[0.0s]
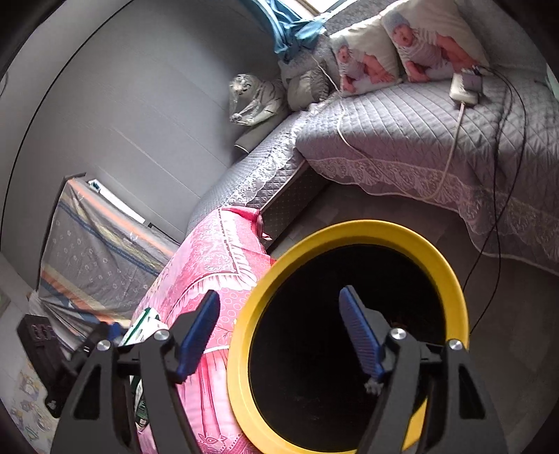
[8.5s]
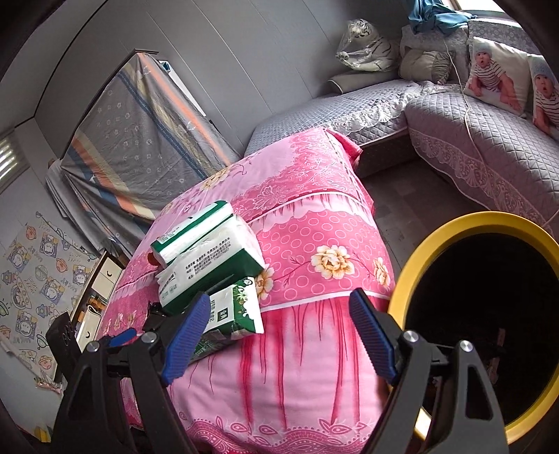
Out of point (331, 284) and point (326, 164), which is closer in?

point (331, 284)

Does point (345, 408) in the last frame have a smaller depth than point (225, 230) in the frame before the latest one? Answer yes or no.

Yes.

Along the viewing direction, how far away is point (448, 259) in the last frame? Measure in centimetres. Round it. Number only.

21

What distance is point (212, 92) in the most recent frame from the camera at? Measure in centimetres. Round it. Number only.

156

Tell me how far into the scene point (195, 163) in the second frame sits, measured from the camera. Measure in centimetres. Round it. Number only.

150

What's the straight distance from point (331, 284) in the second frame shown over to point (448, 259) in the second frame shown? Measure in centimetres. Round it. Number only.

16

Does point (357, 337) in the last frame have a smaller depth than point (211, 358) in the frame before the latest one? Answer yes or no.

Yes.

